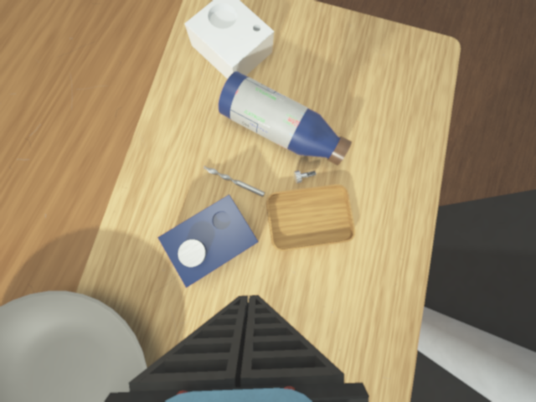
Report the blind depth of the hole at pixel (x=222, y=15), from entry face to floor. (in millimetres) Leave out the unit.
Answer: 8
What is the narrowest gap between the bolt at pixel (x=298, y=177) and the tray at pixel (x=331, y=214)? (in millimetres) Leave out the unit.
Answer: 8
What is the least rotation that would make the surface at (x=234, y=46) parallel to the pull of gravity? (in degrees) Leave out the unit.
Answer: 90
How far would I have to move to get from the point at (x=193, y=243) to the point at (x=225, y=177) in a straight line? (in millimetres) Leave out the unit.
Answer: 89
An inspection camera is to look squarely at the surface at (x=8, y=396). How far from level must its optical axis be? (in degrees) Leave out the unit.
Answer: 64
